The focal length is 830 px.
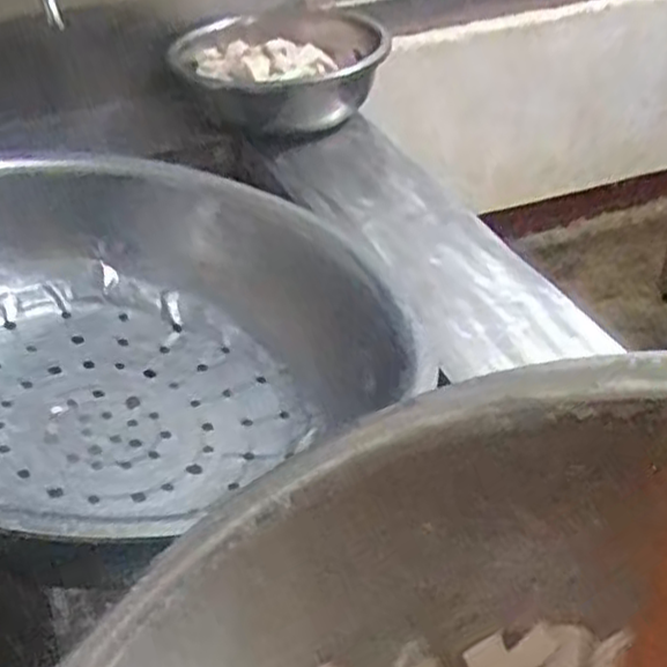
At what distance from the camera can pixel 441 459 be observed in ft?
1.937

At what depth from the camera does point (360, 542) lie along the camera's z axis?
0.608m

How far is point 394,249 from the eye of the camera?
1047 millimetres

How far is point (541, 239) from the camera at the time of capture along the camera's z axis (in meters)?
2.712

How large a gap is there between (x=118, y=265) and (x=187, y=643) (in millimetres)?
649

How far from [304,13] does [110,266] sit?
0.651m

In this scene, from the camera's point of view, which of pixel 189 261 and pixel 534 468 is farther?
pixel 189 261

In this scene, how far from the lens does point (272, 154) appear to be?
1262 mm

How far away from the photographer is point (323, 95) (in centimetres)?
129.5

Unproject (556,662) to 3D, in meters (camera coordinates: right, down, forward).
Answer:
(0.164, 0.242, 0.609)

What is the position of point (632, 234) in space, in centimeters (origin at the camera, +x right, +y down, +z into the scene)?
(95.1, -31.5, 267.3)

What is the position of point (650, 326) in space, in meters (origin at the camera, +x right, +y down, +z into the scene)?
(0.887, -0.019, 2.350)

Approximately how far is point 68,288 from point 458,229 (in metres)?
0.527

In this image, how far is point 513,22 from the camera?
2.270 meters

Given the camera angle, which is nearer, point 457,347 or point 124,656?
point 124,656

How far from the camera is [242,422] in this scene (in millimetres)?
990

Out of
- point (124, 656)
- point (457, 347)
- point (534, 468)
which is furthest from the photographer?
point (457, 347)

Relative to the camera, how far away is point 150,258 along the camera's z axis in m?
1.089

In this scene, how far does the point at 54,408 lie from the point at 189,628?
1.464 ft

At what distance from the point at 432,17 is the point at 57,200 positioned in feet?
4.907

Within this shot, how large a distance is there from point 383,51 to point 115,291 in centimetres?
55.4

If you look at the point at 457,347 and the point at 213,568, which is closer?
the point at 213,568

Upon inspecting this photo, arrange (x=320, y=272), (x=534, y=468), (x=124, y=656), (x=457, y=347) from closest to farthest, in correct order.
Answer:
(x=124, y=656), (x=534, y=468), (x=457, y=347), (x=320, y=272)
